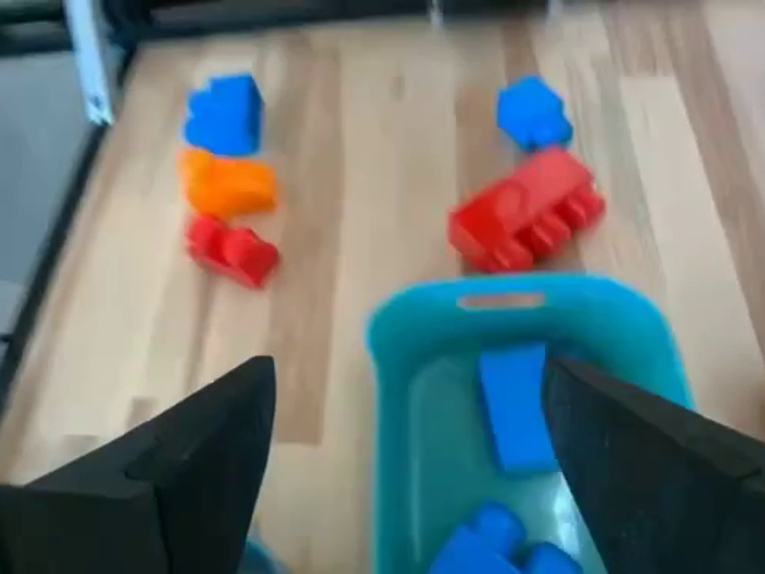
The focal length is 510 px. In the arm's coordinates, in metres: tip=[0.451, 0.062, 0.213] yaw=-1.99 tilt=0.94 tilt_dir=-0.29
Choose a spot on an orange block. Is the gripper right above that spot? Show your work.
Orange block: pixel (228, 182)
Spot straight below the gripper: (443, 523)
Offset right in the image ≈ -0.138 m
Offset up in the image ≈ 0.230 m
Image right, in the arm's axes = (cos(yaw), sin(yaw)) = (cos(-1.99), sin(-1.99)) = (-0.407, -0.913)
Image up, in the arm's axes = (-sin(yaw), cos(yaw)) = (0.913, -0.407)
Move = offset right × image right + offset up × image up = -0.138 × (-0.407, -0.913) + 0.230 × (0.913, -0.407) = (0.266, 0.032) m
Goal = tip + move = (0.451, 0.062) + (0.266, 0.032) = (0.717, 0.094) m
Length of the move = √(0.266² + 0.032²) = 0.268 m
Lined up (within 0.02 m)? 0.268 ≥ 0.02, so no
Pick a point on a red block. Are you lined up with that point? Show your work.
Red block: pixel (515, 224)
Spot straight below the gripper: (443, 523)
Offset right in the image ≈ 0.062 m
Offset up in the image ≈ 0.172 m
Image right, in the arm's axes = (cos(yaw), sin(yaw)) = (cos(-1.99), sin(-1.99)) = (-0.407, -0.913)
Image up, in the arm's axes = (-sin(yaw), cos(yaw)) = (0.913, -0.407)
Move = offset right × image right + offset up × image up = 0.062 × (-0.407, -0.913) + 0.172 × (0.913, -0.407) = (0.132, -0.127) m
Goal = tip + move = (0.451, 0.062) + (0.132, -0.127) = (0.583, -0.065) m
Length of the move = √(0.132² + (-0.127)²) = 0.183 m
Lined up (within 0.02 m)? 0.183 ≥ 0.02, so no
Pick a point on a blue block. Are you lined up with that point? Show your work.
Blue block: pixel (510, 365)
Spot straight below the gripper: (443, 523)
Offset right in the image ≈ 0.045 m
Offset up in the image ≈ 0.076 m
Image right, in the arm's axes = (cos(yaw), sin(yaw)) = (cos(-1.99), sin(-1.99)) = (-0.407, -0.913)
Image up, in the arm's axes = (-sin(yaw), cos(yaw)) = (0.913, -0.407)
Move = offset right × image right + offset up × image up = 0.045 × (-0.407, -0.913) + 0.076 × (0.913, -0.407) = (0.051, -0.072) m
Goal = tip + move = (0.451, 0.062) + (0.051, -0.072) = (0.502, -0.010) m
Length of the move = √(0.051² + (-0.072)²) = 0.088 m
Lined up (within 0.02 m)? 0.088 ≥ 0.02, so no
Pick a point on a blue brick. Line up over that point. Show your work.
Blue brick: pixel (223, 106)
Spot straight below the gripper: (443, 523)
Offset right in the image ≈ -0.154 m
Offset up in the image ≈ 0.319 m
Image right, in the arm's axes = (cos(yaw), sin(yaw)) = (cos(-1.99), sin(-1.99)) = (-0.407, -0.913)
Image up, in the arm's axes = (-sin(yaw), cos(yaw)) = (0.913, -0.407)
Move = offset right × image right + offset up × image up = -0.154 × (-0.407, -0.913) + 0.319 × (0.913, -0.407) = (0.354, 0.011) m
Goal = tip + move = (0.451, 0.062) + (0.354, 0.011) = (0.805, 0.073) m
Length of the move = √(0.354² + 0.011²) = 0.354 m
Already lined up (within 0.02 m)? 0.354 ≥ 0.02, so no
